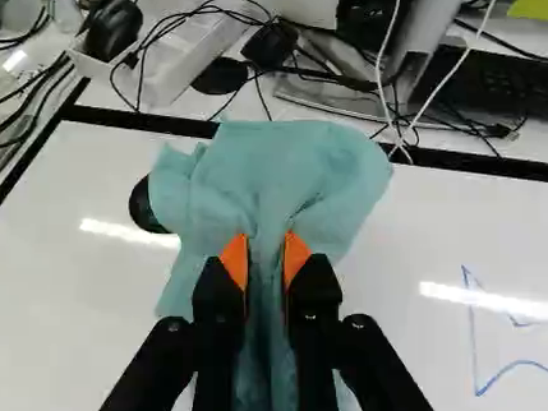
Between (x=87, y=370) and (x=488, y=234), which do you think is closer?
(x=87, y=370)

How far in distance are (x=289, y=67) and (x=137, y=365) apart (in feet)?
1.372

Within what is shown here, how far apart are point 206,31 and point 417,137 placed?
1.085ft

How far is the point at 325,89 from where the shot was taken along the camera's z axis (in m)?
0.430

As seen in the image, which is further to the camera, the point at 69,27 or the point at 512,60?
the point at 69,27

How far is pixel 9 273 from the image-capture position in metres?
0.298

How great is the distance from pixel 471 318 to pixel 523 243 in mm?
113

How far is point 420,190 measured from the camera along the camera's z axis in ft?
1.205

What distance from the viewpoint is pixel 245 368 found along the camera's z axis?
145 millimetres

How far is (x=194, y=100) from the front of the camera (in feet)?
1.395

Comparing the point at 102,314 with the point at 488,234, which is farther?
the point at 488,234

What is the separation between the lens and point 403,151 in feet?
1.298

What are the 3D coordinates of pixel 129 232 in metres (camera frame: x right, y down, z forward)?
(-0.156, 0.029, 0.325)

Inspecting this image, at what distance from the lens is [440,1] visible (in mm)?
293

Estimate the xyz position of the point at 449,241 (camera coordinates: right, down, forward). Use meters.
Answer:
(0.189, 0.039, 0.336)

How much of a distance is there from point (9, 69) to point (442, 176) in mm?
726

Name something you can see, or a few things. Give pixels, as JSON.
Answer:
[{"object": "green towel", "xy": [280, 176]}]

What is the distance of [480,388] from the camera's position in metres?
0.268
